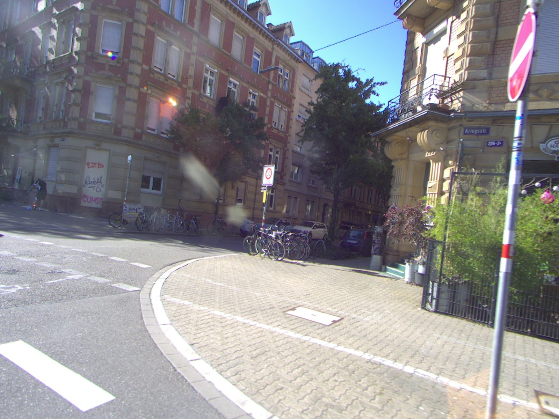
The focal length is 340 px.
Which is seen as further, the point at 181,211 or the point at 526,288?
the point at 181,211

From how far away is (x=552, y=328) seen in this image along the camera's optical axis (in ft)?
17.6

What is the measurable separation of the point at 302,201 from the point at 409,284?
27.0 metres

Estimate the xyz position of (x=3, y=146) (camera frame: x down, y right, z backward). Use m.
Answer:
(-4.26, -19.45, -24.28)

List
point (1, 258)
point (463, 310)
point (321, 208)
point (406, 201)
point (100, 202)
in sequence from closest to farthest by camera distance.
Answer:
point (463, 310) < point (1, 258) < point (406, 201) < point (100, 202) < point (321, 208)

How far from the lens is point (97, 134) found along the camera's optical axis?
19.3 metres

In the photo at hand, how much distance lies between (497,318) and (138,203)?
1905 cm

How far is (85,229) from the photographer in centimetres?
1428

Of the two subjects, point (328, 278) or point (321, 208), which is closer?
point (328, 278)

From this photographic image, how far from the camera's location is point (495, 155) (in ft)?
28.4

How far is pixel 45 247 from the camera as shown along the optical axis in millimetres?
8830

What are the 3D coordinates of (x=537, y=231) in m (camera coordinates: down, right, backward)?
(0.36, 4.35, -5.83)

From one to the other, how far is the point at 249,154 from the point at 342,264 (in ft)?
40.7

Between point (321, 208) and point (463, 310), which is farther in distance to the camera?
point (321, 208)

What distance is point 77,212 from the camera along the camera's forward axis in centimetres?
1903

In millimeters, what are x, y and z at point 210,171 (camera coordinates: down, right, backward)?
(-2619, -4983, -25136)

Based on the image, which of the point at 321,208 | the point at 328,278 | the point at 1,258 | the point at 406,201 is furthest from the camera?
the point at 321,208

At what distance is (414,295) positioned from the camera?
7.63 meters

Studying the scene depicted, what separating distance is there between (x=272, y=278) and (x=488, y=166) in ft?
19.8

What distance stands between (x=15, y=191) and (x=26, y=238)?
54.1 ft

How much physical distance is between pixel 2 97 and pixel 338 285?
30.2 metres

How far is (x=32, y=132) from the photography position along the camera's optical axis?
22.5 m

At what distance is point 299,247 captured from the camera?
12.4 metres
